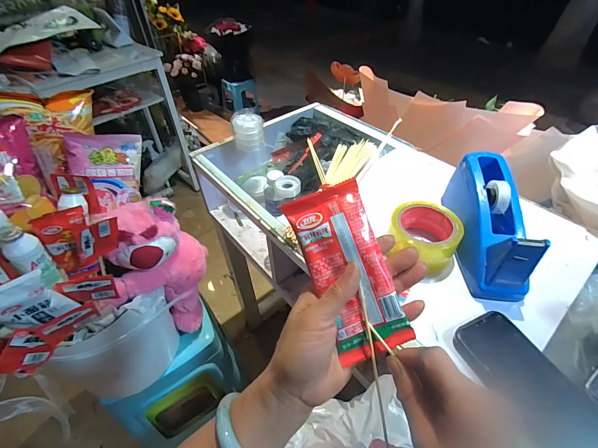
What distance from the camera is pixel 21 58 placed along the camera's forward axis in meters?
1.110

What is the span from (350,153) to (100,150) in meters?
0.465

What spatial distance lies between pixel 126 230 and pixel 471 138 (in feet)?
2.825

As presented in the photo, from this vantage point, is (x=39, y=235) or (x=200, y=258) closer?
(x=39, y=235)

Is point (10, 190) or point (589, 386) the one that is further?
point (10, 190)

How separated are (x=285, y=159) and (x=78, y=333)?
583 millimetres

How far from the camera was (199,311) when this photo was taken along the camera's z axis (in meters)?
0.725

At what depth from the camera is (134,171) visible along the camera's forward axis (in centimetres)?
56.9

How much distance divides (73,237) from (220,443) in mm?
365

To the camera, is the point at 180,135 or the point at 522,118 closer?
the point at 522,118

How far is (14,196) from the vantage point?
433 mm

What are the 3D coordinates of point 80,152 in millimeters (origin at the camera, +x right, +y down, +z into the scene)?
(-349, -114, 487)

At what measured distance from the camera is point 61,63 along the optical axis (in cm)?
118.0

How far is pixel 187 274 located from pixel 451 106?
2.476 ft

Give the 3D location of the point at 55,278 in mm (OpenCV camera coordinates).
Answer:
(-350, 79, 437)

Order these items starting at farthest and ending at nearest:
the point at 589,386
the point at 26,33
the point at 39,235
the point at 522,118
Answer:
1. the point at 26,33
2. the point at 522,118
3. the point at 39,235
4. the point at 589,386

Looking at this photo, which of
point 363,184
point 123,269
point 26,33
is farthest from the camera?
point 26,33

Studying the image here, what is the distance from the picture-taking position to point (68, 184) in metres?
0.480

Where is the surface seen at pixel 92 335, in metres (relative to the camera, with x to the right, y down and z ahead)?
(-0.332, 0.180, 0.489)

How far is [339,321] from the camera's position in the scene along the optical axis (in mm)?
238

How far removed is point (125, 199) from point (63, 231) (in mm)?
147

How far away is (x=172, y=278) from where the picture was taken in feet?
1.892

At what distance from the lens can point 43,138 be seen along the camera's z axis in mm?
472
